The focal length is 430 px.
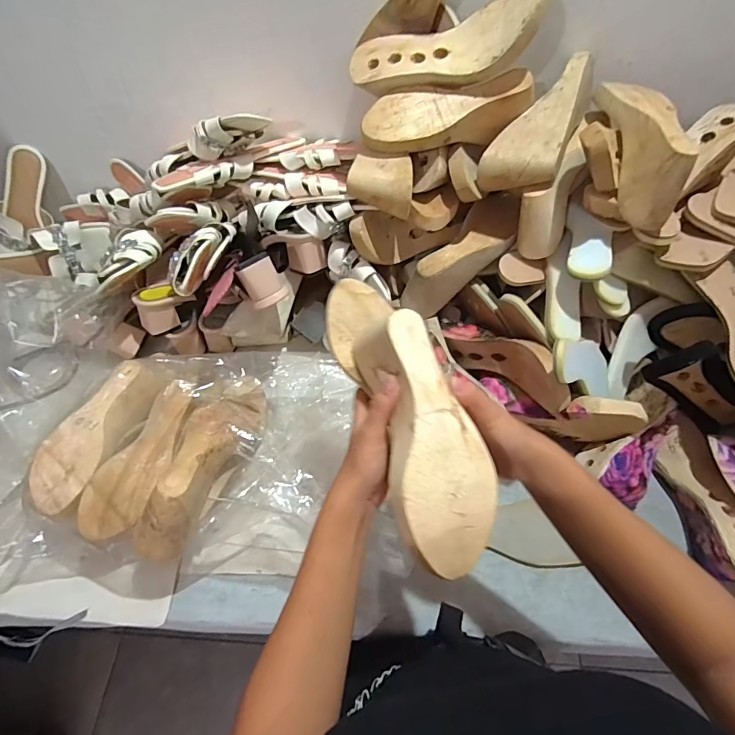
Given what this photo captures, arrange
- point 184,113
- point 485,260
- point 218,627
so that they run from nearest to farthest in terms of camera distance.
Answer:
point 218,627, point 485,260, point 184,113

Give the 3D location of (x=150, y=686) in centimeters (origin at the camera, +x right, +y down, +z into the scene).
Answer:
(-55.3, 81.2, 110.4)

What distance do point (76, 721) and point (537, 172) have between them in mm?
1532

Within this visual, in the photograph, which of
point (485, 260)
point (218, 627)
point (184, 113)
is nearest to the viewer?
point (218, 627)

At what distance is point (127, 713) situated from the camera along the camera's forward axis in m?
1.09

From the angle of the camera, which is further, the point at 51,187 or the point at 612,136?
the point at 51,187

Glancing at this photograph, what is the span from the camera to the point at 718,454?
0.55 meters

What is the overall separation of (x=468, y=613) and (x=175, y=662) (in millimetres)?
976

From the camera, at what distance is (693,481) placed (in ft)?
1.94

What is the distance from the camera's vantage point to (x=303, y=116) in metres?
0.71

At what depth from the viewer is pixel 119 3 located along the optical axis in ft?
2.08

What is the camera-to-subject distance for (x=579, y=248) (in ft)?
1.89

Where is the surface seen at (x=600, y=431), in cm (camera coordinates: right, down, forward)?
(31.4, 8.7, 58.4)

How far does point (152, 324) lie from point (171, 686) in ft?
3.29

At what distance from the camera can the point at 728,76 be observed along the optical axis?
2.026ft

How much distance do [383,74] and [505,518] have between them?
1.949 feet

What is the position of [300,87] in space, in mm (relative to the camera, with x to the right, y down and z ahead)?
(-105, -437, 676)

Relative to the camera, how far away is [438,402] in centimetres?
33.4

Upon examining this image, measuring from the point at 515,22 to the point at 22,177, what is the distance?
32.83 inches

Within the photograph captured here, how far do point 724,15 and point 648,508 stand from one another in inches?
26.47

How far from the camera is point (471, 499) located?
1.043 ft

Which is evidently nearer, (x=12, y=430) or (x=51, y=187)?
(x=12, y=430)
